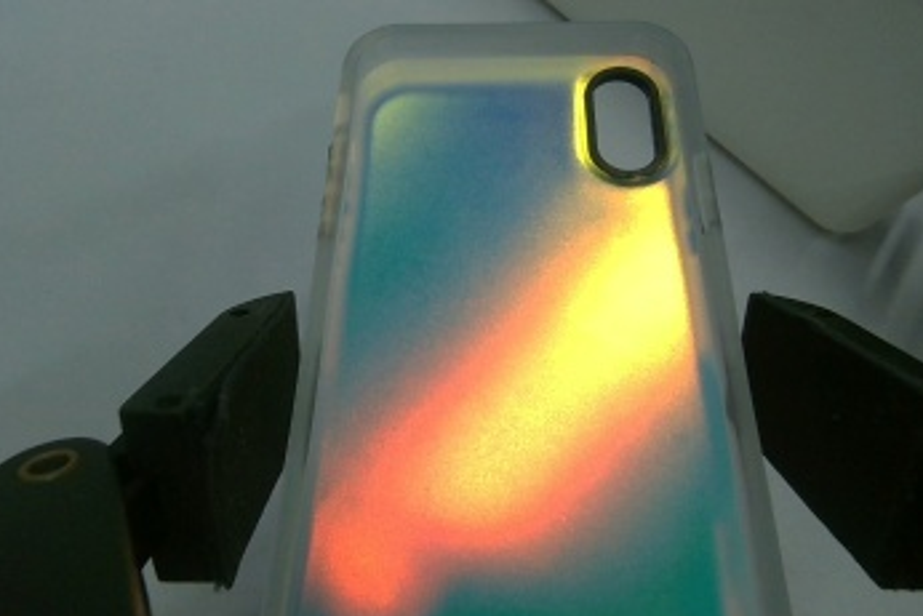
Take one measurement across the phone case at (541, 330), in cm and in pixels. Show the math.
True span ≈ 6.5 cm
Endpoints: (310, 330), (737, 330)
Apparent span = 737 - 310 = 427 px
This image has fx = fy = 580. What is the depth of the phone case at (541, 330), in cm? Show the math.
Distance = focal length * true span / apparent span = 580 * 6.5 / 427 = 8.8 cm
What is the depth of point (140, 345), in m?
0.148
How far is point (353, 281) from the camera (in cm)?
9.2
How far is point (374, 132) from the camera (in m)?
0.104
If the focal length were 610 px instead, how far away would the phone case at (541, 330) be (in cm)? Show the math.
Distance = focal length * true span / apparent span = 610 * 6.5 / 427 = 9.3 cm
